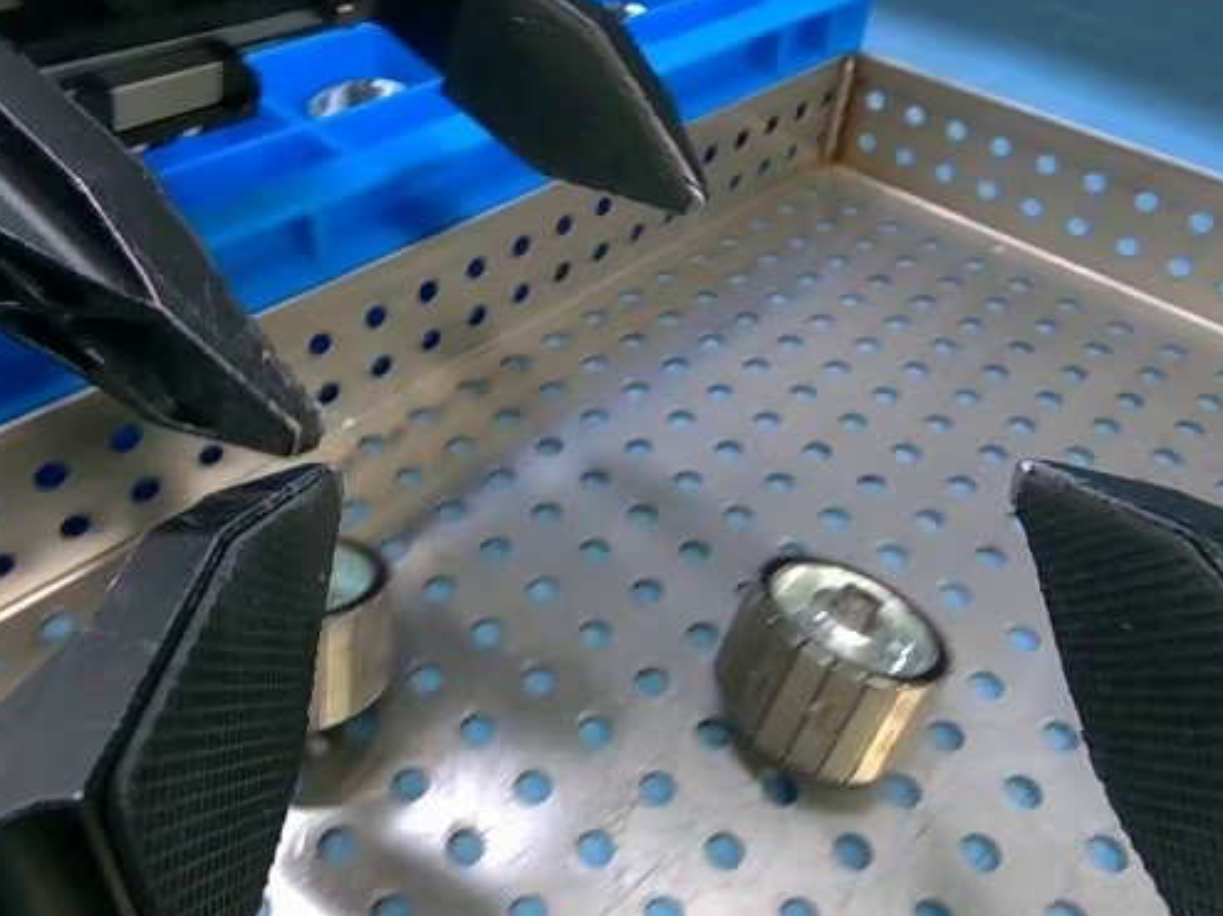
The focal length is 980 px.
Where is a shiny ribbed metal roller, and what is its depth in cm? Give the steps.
Position in the image: (830, 659)
Opposite edges: (735, 615), (910, 723)
Size in pixels = sqrt((910 - 735)^2 + (723 - 615)^2) = 206 px
Actual size ≈ 3.2 cm
Distance = focal length * actual size / size in pixels = 980 * 3.2 / 206 = 15.2 cm
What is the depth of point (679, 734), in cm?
17.4
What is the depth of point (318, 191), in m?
0.205
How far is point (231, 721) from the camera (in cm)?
7.0
